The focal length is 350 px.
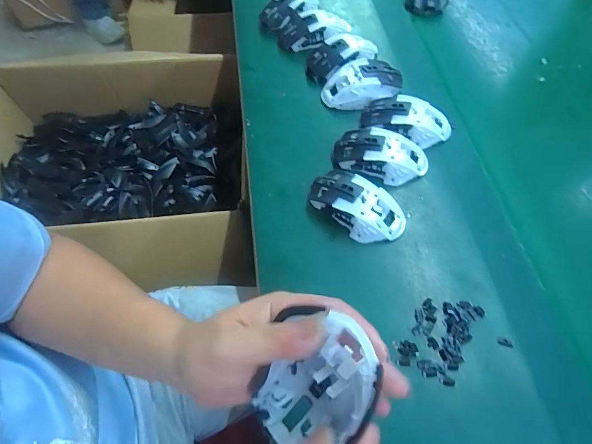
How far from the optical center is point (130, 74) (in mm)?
746

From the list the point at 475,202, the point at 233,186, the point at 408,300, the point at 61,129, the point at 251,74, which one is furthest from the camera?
the point at 61,129

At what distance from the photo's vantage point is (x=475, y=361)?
334 mm

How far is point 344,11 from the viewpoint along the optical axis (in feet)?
1.994

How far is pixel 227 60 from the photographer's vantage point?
720 mm

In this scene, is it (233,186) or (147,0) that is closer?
(233,186)

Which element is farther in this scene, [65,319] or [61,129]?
[61,129]

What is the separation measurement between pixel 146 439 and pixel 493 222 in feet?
1.501

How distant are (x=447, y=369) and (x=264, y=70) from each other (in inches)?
19.37

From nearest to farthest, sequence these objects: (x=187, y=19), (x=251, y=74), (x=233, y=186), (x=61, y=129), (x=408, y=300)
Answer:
(x=408, y=300) → (x=251, y=74) → (x=233, y=186) → (x=61, y=129) → (x=187, y=19)

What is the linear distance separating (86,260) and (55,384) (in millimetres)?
111

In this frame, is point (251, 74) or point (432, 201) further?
point (251, 74)

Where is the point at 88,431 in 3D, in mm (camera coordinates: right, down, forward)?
(-181, 183, 314)

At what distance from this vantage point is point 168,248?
1.914 feet

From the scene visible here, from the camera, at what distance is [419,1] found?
59.6 cm

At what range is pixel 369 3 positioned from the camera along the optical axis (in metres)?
0.604

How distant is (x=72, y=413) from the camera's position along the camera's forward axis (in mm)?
316

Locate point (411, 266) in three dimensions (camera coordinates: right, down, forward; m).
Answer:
(0.128, 0.049, 0.386)

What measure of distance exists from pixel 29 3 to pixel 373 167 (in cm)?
214.1

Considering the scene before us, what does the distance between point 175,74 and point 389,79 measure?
47.6 centimetres

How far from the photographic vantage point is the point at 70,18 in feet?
5.627

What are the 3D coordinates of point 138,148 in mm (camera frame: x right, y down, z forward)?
(-316, -147, 715)

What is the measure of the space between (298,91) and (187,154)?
0.928 feet
